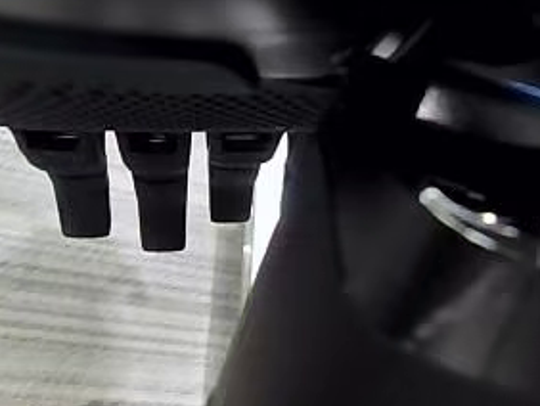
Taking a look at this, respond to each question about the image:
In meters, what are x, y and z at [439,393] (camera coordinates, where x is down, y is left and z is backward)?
(0.021, -0.019, -0.065)

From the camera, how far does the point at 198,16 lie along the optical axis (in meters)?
0.063

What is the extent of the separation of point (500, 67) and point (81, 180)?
0.100 meters

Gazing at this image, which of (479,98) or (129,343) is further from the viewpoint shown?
(129,343)

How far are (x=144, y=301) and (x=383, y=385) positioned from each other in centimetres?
56.7

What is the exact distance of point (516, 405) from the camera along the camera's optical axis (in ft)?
0.213

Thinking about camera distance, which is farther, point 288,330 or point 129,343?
point 129,343

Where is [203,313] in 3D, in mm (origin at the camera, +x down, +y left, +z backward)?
(120, 72, -629)

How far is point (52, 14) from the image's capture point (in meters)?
0.062

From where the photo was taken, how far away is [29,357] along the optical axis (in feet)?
1.849

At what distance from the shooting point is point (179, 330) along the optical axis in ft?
2.022

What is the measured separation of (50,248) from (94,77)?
55.2 centimetres

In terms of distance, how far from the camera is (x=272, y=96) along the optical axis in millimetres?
80

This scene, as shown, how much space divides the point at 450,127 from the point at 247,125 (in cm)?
3.1

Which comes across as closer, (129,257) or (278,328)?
(278,328)

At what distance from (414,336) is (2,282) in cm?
57.7

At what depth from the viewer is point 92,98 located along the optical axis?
3.19 inches

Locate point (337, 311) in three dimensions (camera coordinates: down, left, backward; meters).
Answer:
(0.013, -0.008, -0.068)

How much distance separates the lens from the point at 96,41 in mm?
66

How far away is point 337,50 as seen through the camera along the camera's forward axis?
2.71 inches

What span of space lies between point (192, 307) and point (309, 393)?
0.566m
